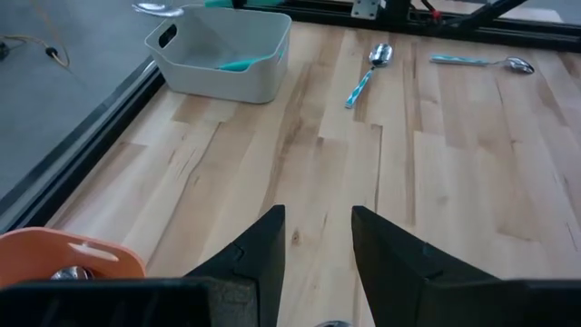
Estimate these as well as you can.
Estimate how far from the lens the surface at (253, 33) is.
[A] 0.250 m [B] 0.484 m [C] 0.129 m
[B]
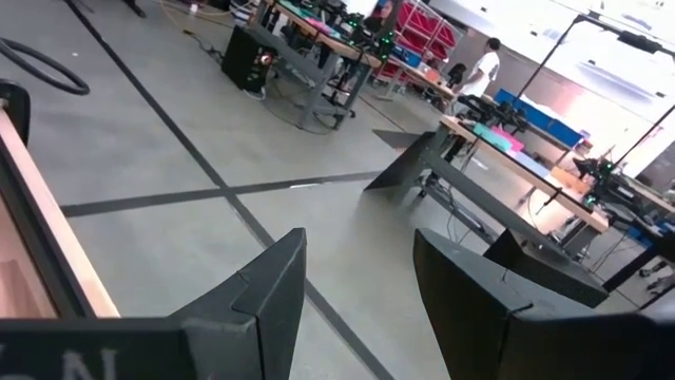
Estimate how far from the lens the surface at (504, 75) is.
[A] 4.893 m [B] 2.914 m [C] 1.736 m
[A]
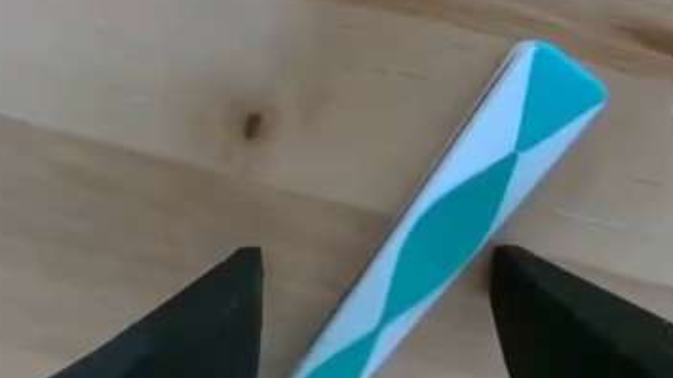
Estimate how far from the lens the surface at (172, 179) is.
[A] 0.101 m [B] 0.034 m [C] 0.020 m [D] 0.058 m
[A]
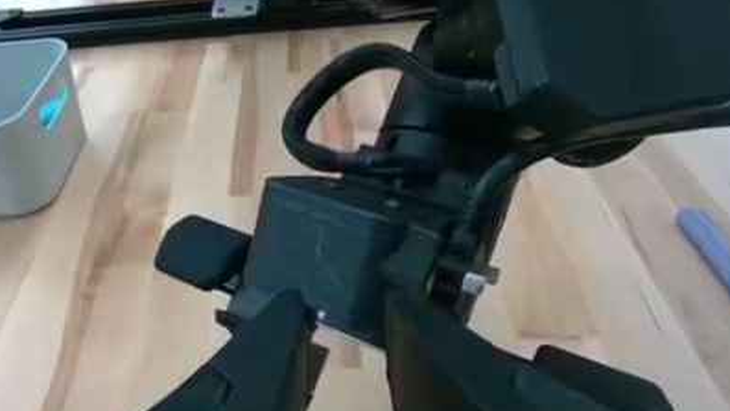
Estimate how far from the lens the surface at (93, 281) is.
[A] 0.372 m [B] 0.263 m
[A]
